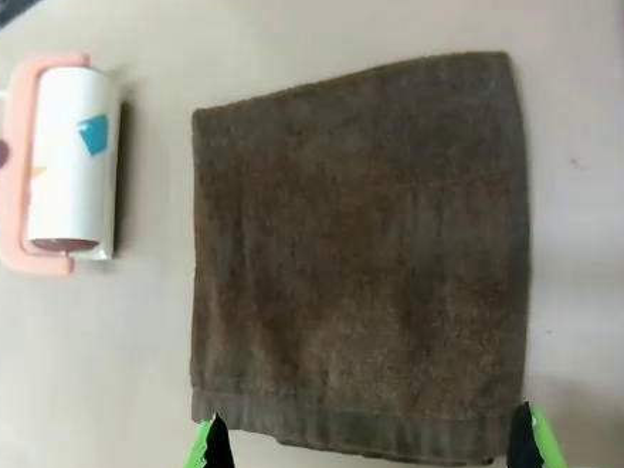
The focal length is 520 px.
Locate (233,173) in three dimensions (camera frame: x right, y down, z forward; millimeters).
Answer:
(-38, -30, 248)

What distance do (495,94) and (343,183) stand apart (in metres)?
0.07

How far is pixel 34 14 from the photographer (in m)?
0.41

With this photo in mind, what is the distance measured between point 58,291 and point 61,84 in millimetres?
147

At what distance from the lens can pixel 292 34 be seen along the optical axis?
248mm

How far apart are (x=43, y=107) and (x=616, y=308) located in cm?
29.6

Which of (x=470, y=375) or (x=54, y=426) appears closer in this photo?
(x=470, y=375)

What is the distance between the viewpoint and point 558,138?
0.18 meters

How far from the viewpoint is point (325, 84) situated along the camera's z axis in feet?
0.75

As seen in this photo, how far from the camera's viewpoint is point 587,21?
176mm

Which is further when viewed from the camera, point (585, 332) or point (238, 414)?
point (238, 414)

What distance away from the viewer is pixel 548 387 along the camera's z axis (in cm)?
17.1

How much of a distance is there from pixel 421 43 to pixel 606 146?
0.09 m

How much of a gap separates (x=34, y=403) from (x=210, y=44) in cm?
28.8

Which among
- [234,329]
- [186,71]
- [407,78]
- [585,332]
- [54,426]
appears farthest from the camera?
[54,426]

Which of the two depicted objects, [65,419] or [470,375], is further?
[65,419]

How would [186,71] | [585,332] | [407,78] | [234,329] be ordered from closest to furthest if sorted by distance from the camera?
1. [585,332]
2. [407,78]
3. [234,329]
4. [186,71]

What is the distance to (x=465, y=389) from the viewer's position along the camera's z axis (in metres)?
0.18

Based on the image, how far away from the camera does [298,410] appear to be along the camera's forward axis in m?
0.21

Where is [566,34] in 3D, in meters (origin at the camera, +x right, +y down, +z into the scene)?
(0.103, -0.081, 0.180)

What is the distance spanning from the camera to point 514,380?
174mm

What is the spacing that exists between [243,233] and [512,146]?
12.7cm

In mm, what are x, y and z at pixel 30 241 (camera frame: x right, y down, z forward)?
(-155, 2, 257)
